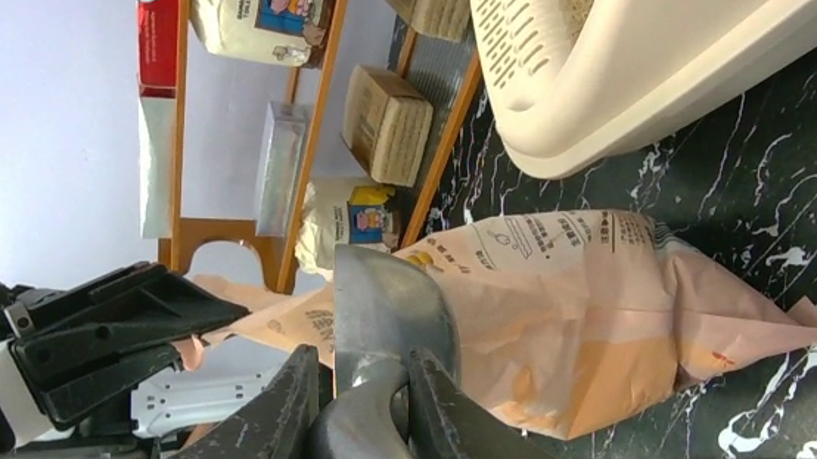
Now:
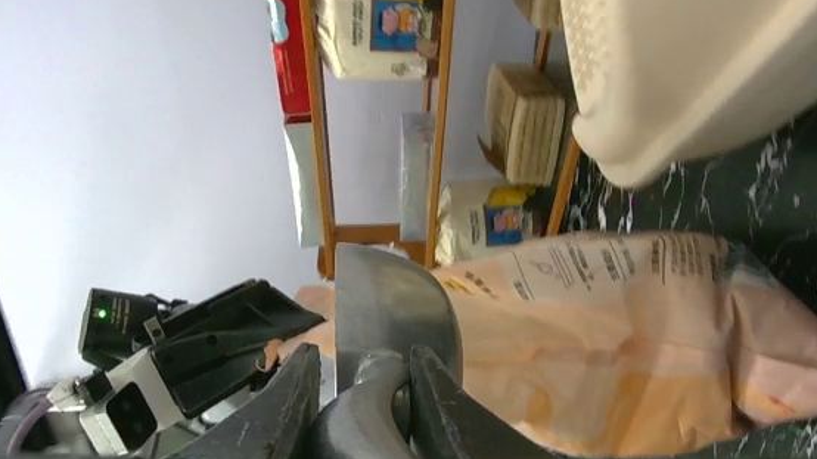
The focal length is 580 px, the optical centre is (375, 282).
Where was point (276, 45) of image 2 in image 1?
[142, 3]
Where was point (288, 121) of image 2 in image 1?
[144, 94]
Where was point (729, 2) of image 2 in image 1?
[710, 7]
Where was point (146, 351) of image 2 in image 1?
[5, 347]
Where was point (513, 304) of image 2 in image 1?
[477, 275]
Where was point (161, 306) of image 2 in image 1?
[6, 291]
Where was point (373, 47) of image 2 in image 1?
[259, 24]
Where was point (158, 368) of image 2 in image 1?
[22, 367]
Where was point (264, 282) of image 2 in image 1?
[161, 266]
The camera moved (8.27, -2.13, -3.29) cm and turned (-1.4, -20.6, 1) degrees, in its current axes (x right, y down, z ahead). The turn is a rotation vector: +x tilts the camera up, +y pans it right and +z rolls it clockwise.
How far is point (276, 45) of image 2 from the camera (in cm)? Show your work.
Same point in image 1: (142, 3)
Lens distortion: small
Corrected for the turn = (142, 3) rotated by (1.4, 20.6, -1) degrees = (356, 9)
Disparity in x = 356 - 276 = 80 px
Pixels from centre = 356 - 375 = -19 px
Depth = (focal length * move right - pixels from centre * move ahead) / disparity = (580 * 8.27 - (-19) * (-3.29)) / 80 = (4796.6 - 62.51) / 80 = 4734.09 / 80 = 59.2 cm
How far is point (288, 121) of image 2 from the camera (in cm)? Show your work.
Same point in image 1: (144, 94)
Lens distortion: small
Corrected for the turn = (144, 94) rotated by (1.4, 20.6, -1) degrees = (360, 94)
Disparity in x = 360 - 288 = 72 px
Pixels from centre = 360 - 375 = -15 px
Depth = (focal length * move right - pixels from centre * move ahead) / disparity = (580 * 8.27 - (-15) * (-3.29)) / 72 = (4796.6 - 49.35) / 72 = 4747.25 / 72 = 65.9 cm
